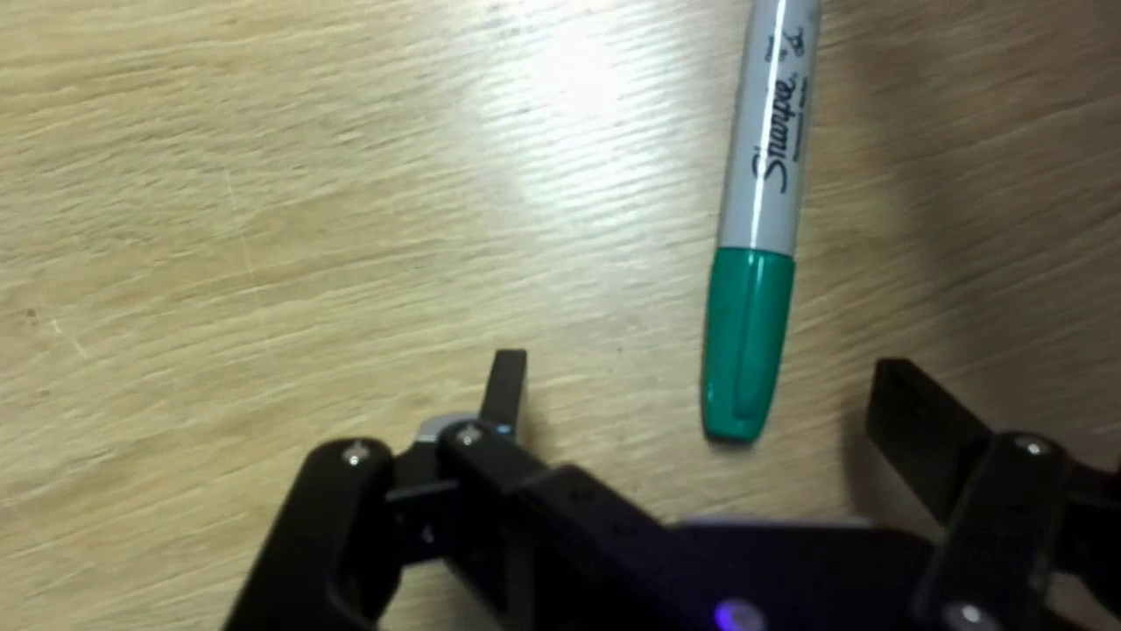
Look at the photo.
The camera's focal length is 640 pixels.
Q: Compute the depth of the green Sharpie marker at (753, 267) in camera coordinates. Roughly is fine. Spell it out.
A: Seven inches.
